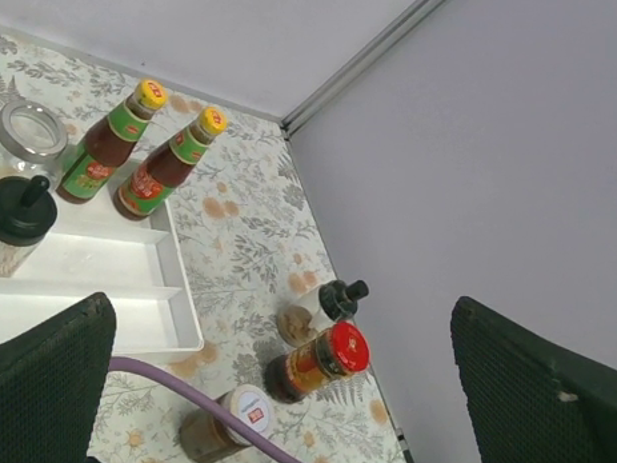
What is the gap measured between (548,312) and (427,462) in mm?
327

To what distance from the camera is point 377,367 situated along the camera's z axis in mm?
1037

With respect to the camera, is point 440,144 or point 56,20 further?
point 440,144

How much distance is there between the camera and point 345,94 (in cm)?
113.5

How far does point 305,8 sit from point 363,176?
12.66 inches

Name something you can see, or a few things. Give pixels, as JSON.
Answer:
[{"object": "white-lidded jar", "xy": [241, 410]}]

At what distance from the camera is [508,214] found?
0.91m

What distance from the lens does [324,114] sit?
3.825 ft

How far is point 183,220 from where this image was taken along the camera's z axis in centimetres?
81.3

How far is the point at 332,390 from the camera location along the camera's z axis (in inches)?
33.62

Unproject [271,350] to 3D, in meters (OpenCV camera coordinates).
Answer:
(-0.053, 0.167, 0.806)

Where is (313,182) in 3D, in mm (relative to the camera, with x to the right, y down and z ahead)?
(10, -100, 1173)

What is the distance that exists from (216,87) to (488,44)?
1.555 ft

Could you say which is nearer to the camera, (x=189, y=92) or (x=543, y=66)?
(x=543, y=66)

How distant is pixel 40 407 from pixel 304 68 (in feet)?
3.40

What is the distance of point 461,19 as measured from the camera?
0.98 meters

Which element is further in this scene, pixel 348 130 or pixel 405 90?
pixel 348 130

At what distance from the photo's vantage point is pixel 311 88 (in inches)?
45.00
